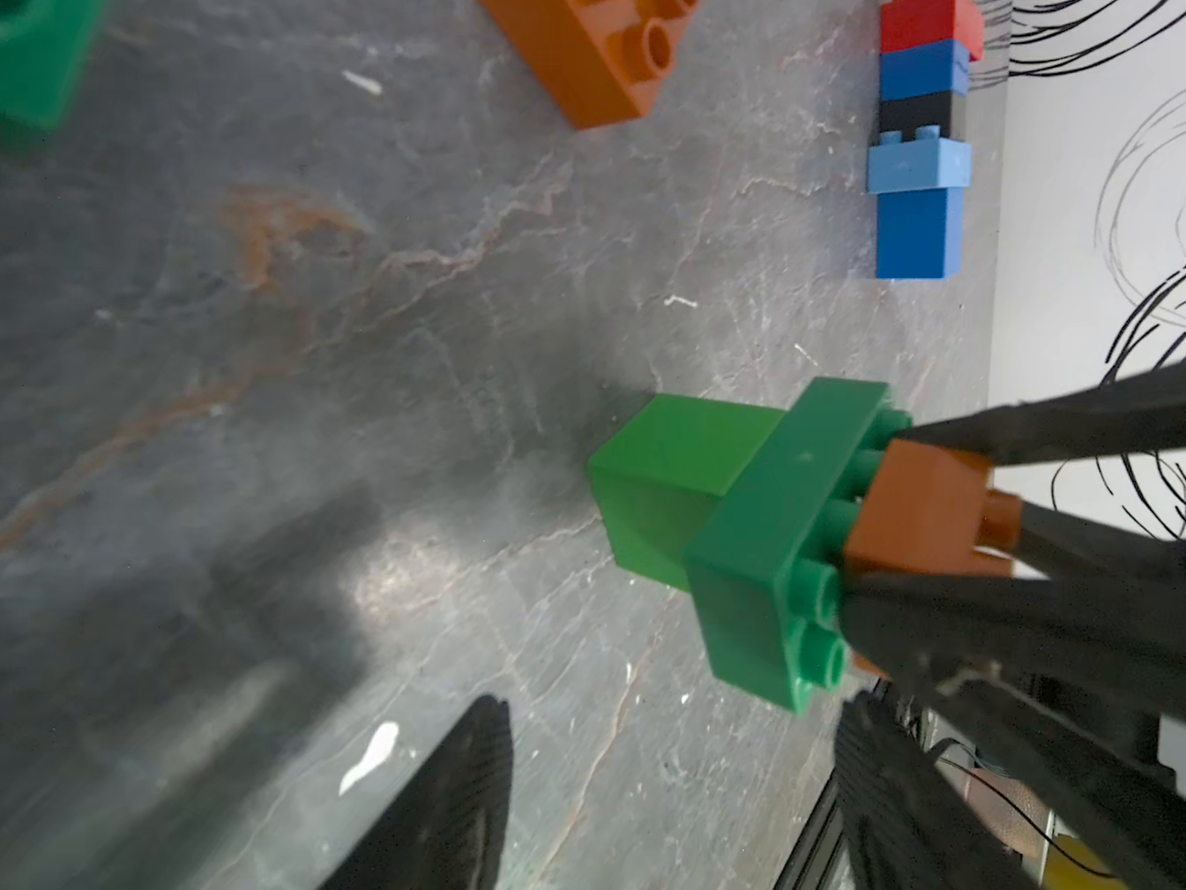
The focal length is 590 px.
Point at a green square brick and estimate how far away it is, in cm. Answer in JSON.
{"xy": [674, 459], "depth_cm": 13.2}
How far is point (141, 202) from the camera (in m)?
0.072
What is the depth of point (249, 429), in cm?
8.4
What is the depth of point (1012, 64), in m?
0.583
